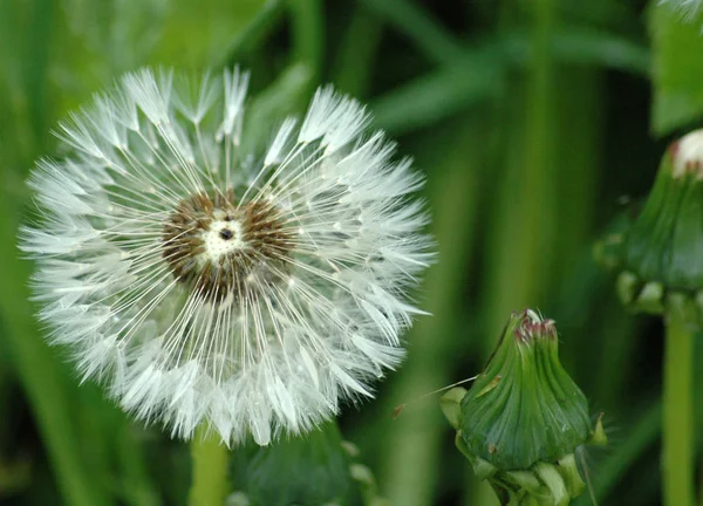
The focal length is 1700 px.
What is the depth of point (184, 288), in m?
0.193
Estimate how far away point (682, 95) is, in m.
0.231
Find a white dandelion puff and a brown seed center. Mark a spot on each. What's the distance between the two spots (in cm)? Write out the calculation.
White dandelion puff: pixel (224, 255), depth ≈ 19.0 cm
Brown seed center: pixel (225, 246), depth ≈ 19.0 cm
Offset across the image ≈ 0.1 cm
Depth offset = 19.0 − 19.0 = 0.0 cm
Straight-line distance = √(offset across the image² + depth offset²) = √(0.1² + 0.0²) = 0.1 cm
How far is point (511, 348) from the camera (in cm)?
17.6
